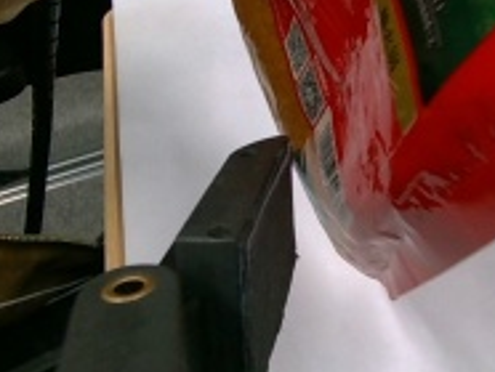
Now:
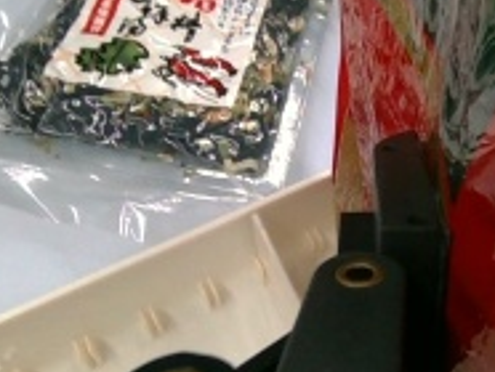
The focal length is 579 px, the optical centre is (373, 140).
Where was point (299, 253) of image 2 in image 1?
out of view
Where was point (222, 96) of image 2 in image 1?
out of view
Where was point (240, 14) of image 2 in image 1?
out of view
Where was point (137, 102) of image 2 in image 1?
out of view
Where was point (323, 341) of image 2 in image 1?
on the gripper
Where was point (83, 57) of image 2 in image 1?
out of view
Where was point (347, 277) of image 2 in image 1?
on the gripper
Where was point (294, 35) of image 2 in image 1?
out of view
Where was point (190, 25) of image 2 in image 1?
out of view
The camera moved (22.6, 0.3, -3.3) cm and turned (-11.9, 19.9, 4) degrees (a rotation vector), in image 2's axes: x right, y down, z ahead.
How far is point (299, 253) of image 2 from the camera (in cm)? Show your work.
Match in image 1: out of view, so can't triangulate
Depth by eye ≈ 25.9 cm
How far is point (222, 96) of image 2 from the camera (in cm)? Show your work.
Match in image 1: out of view, so can't triangulate
Depth by eye ≈ 30.2 cm
